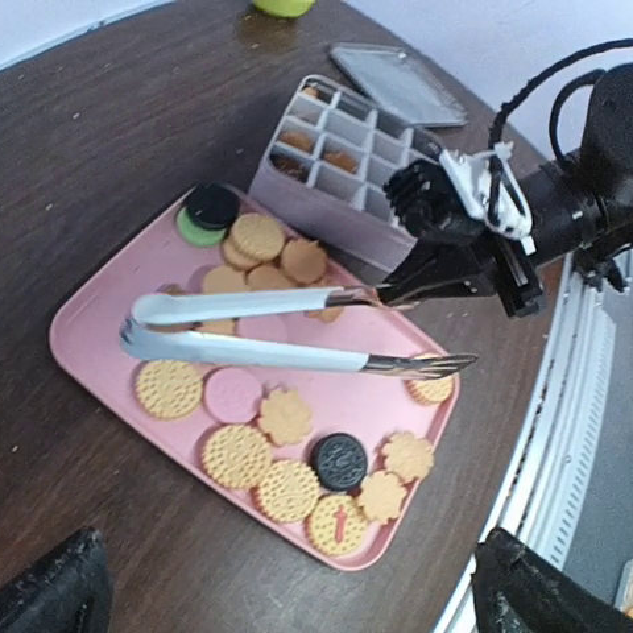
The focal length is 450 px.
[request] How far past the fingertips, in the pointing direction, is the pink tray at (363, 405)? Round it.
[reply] 24 centimetres
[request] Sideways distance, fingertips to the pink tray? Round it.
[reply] 6 centimetres to the right
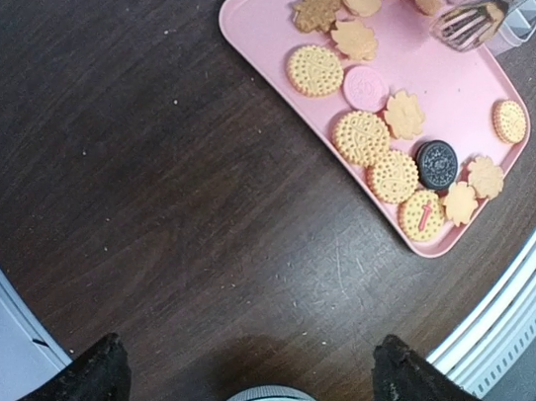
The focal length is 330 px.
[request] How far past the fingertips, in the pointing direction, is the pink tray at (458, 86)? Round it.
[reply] 24 centimetres
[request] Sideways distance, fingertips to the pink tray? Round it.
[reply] 21 centimetres to the right
